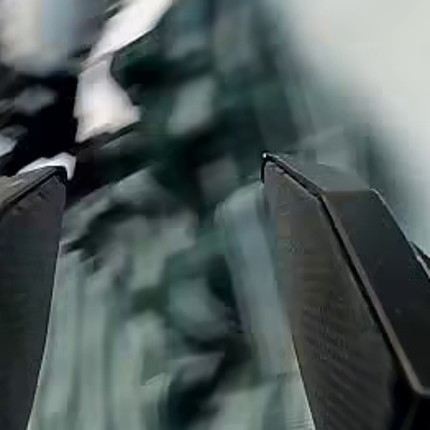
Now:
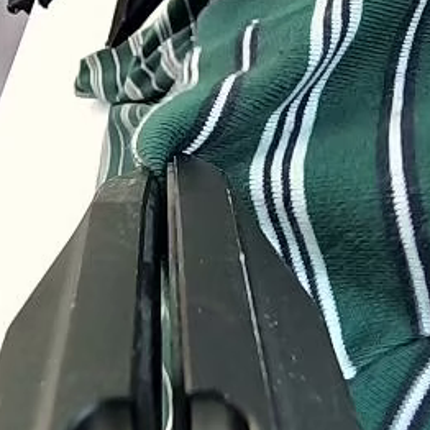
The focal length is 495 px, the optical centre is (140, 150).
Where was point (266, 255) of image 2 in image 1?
on the gripper
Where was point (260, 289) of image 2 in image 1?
on the gripper
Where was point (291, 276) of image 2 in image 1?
on the gripper
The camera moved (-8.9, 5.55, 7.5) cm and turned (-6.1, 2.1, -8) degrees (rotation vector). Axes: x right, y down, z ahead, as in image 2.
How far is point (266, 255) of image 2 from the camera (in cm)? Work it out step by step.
Same point in image 1: it moves with the camera, so can't triangulate
Depth: about 6.5 cm
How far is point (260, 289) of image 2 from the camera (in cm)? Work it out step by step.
Same point in image 1: it moves with the camera, so can't triangulate
Depth: about 6.0 cm
